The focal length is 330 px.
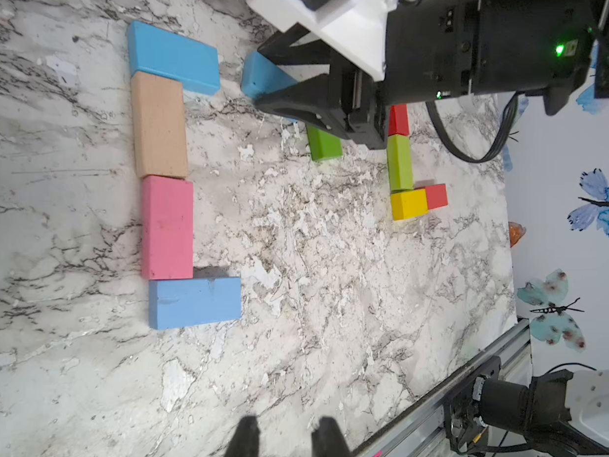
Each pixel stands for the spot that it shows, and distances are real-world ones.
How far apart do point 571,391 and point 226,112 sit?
472mm

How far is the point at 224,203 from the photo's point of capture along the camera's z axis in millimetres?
253

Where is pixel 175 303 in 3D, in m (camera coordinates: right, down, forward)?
(-0.082, 0.045, 0.205)

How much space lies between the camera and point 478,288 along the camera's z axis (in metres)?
0.57

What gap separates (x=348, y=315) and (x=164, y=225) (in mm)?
207

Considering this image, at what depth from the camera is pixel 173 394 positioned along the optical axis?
0.699 feet

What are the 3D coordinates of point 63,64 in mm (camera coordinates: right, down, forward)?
(-140, -89, 186)

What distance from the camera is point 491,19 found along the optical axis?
0.18 meters

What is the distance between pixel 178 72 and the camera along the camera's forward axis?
0.22 meters

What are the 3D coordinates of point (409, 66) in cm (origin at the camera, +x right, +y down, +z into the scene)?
(5.9, -8.7, 20.0)

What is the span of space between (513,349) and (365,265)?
1.611 feet

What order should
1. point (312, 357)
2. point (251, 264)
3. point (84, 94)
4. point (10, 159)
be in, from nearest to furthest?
point (10, 159), point (84, 94), point (251, 264), point (312, 357)

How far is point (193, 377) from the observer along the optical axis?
0.22 m

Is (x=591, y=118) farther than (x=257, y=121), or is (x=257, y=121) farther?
(x=591, y=118)

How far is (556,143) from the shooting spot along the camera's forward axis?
708 millimetres

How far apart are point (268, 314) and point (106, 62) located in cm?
20.1

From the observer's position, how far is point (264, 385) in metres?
0.26

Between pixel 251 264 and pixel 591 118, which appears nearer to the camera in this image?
pixel 251 264

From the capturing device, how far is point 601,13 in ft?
0.53

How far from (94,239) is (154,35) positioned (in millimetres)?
128

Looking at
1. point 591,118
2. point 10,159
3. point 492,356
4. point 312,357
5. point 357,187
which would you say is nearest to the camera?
point 10,159

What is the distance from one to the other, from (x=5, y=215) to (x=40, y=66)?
80 mm

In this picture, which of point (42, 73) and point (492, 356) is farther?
point (492, 356)
